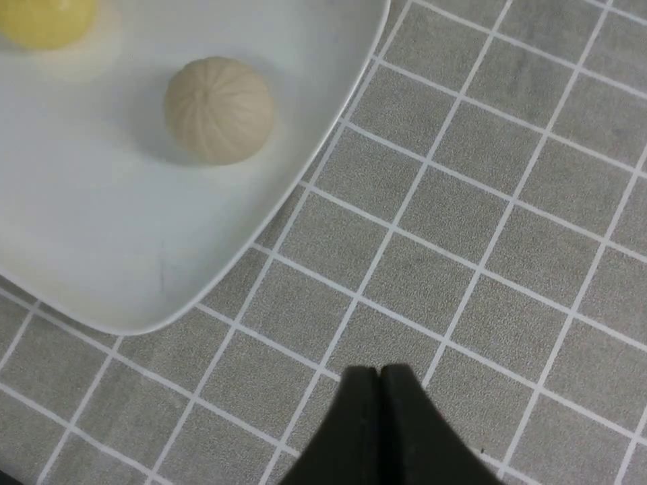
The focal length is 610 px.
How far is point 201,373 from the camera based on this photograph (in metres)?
0.30

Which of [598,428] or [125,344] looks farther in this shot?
[125,344]

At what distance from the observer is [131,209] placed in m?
0.32

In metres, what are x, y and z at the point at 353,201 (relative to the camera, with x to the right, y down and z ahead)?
(0.015, -0.021, 0.314)

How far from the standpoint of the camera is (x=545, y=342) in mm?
289

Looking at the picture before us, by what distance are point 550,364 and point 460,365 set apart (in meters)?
0.04

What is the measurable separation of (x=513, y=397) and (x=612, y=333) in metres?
0.06

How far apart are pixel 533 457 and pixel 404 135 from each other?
17.0 centimetres

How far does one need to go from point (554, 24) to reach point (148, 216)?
23.6 centimetres

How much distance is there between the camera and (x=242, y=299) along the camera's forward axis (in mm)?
309

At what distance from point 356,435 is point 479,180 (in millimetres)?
242

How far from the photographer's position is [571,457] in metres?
0.28

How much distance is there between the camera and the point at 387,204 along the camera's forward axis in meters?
0.31

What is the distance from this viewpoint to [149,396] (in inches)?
11.97

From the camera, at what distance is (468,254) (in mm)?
302

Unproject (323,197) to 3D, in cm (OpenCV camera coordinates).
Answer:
(0.0, -2.4, 31.6)

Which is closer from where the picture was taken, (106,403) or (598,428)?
(598,428)

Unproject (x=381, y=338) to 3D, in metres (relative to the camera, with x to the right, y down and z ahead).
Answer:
(0.028, 0.047, 0.298)

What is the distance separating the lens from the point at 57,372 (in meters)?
0.31

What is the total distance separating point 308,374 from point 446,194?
4.50 inches

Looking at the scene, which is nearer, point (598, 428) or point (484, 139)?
point (598, 428)
